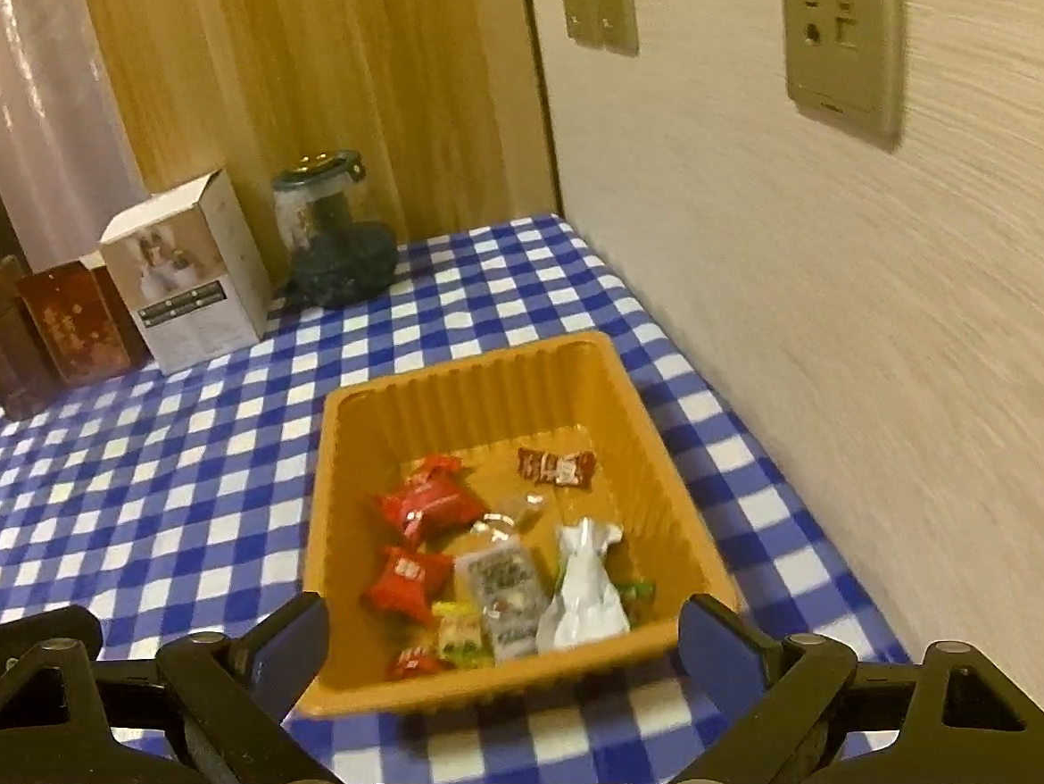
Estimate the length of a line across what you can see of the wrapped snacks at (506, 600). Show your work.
Actual size ≈ 3.9 cm
Edge pixels: (479, 612), (542, 585)
Size in pixels = sqrt((542 - 479)^2 + (612 - 585)^2) = 69 px
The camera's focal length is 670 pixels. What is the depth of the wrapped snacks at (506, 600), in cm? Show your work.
Distance from the camera = focal length * actual size / size in pixels = 670 * 3.9 / 69 = 37.9 cm
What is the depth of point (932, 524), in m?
0.276
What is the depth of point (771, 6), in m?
0.272
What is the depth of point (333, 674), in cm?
31.5
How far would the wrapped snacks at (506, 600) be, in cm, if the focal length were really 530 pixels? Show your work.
Distance from the camera = focal length * actual size / size in pixels = 530 * 3.9 / 69 = 30.0 cm
